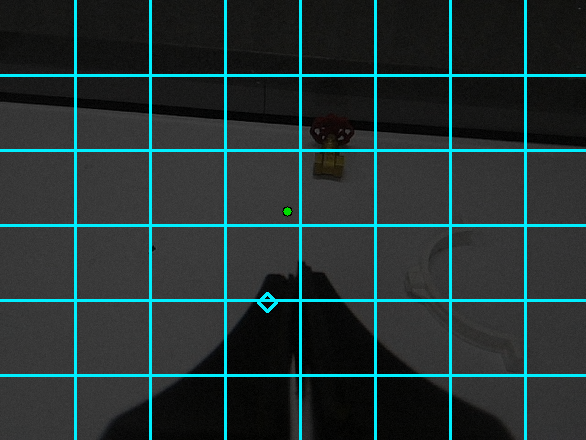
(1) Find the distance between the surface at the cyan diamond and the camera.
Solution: 0.105 meters.
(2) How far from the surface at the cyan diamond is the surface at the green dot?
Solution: 0.364 meters.
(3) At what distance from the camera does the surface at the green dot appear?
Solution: 0.470 meters.
